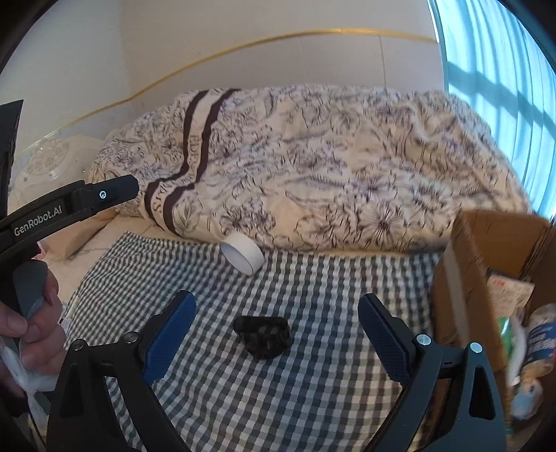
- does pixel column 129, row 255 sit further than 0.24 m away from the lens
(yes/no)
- Yes
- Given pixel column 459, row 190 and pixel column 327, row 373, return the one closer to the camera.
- Pixel column 327, row 373
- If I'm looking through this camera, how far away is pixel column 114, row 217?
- 0.738 m
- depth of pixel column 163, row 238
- 0.507 m
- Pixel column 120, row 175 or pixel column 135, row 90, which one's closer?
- Pixel column 120, row 175
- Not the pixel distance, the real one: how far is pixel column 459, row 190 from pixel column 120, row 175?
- 0.978 m
